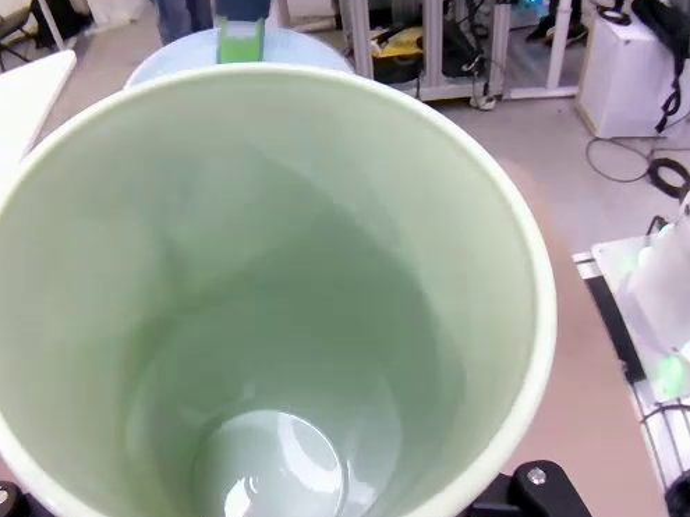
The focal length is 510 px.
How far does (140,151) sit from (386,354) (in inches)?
3.48

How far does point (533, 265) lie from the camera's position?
85mm

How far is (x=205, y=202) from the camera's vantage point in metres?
0.13

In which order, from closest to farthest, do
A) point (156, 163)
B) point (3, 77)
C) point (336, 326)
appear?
point (156, 163), point (336, 326), point (3, 77)

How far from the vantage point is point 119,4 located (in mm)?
2885

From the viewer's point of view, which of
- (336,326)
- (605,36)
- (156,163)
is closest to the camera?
(156,163)

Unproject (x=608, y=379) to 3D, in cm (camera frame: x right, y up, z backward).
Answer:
(23.1, -10.4, -39.3)

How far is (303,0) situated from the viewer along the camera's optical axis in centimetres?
289.9

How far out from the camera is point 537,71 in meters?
2.19

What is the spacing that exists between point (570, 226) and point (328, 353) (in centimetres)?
168.5

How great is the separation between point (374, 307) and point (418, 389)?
26mm

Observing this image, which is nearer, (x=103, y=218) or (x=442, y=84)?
(x=103, y=218)

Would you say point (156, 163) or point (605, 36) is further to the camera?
point (605, 36)

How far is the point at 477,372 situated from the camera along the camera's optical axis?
4.05 inches

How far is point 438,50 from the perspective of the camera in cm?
182.1

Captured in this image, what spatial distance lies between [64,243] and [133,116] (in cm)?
3.2

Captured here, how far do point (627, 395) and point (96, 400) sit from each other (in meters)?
0.42

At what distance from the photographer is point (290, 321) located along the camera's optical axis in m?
0.16

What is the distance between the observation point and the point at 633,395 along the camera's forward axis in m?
0.53

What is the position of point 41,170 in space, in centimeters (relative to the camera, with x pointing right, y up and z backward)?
(-6.2, 1.8, -8.9)

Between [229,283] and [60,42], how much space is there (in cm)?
344.0

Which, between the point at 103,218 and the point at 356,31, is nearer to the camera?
the point at 103,218

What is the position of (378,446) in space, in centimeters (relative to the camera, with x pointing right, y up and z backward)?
(1.1, -6.0, -15.4)
